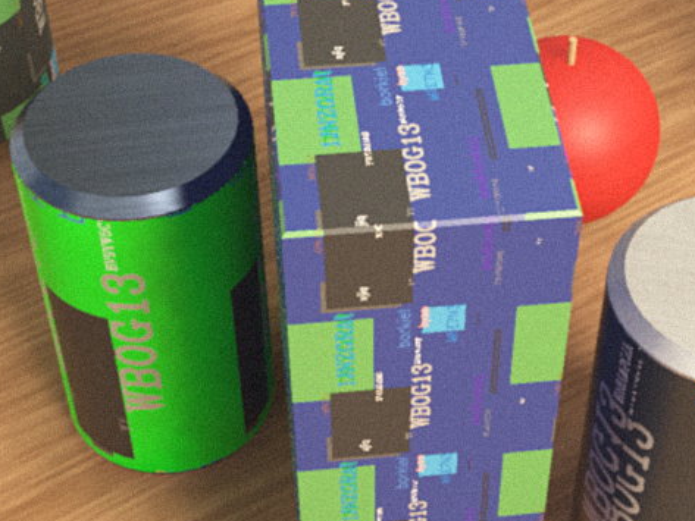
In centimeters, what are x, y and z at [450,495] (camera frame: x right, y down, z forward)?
(2.4, 5.5, 37.7)

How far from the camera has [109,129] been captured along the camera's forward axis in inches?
17.31

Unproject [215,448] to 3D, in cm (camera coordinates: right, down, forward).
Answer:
(-4.1, 5.8, 50.2)

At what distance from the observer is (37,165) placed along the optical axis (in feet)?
1.413

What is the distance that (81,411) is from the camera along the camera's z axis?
19.69 inches

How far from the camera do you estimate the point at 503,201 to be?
0.313 meters

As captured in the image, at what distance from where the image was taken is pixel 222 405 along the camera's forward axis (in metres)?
0.490

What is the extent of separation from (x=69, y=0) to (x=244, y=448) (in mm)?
244

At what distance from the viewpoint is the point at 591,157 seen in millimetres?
538

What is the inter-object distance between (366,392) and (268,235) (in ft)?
0.787

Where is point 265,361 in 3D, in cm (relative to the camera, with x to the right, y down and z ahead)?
(-2.6, 3.1, 50.3)

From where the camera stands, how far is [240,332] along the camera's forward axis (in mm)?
476

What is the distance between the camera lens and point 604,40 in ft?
2.141

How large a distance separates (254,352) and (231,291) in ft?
0.119

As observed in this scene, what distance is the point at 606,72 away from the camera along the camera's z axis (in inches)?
21.47
